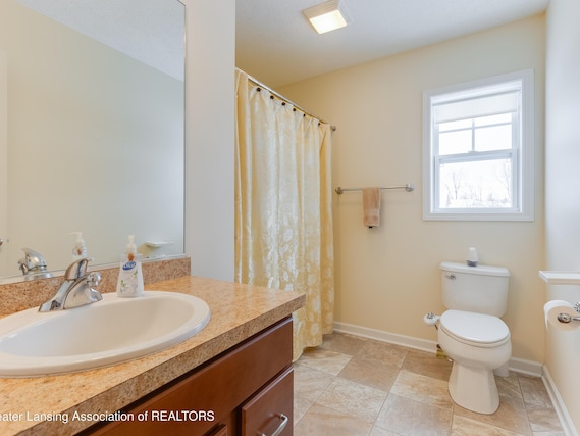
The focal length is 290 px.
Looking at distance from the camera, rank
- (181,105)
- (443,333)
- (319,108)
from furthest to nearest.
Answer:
(319,108), (443,333), (181,105)

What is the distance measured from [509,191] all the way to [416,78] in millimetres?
1095

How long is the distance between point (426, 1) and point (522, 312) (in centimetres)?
212

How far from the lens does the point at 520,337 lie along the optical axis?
2.10 meters

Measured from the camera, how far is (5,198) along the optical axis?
2.54 feet

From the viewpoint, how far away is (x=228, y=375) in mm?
649

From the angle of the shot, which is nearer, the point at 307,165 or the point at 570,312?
the point at 570,312

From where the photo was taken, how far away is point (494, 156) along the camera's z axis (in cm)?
221

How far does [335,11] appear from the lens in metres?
1.86

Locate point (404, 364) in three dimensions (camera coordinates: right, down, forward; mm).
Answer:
(818, 1053, 2160)

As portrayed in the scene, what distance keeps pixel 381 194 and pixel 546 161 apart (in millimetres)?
1040

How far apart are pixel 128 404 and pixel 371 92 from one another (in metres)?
2.67

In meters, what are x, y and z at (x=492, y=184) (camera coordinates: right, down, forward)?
(1.47, -0.25, 2.22)

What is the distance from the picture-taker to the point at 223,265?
1397 millimetres

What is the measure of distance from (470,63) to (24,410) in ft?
9.30

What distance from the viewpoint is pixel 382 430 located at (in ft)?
4.95

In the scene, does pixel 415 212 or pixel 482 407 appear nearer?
pixel 482 407

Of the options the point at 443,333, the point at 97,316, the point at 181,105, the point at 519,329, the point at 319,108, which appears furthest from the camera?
the point at 319,108

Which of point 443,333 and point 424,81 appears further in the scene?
point 424,81

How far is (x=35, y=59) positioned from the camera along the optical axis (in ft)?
2.75

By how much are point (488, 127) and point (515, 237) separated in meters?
0.82

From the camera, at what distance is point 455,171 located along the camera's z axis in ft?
7.68

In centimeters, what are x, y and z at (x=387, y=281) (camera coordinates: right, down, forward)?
(82, 53, 251)
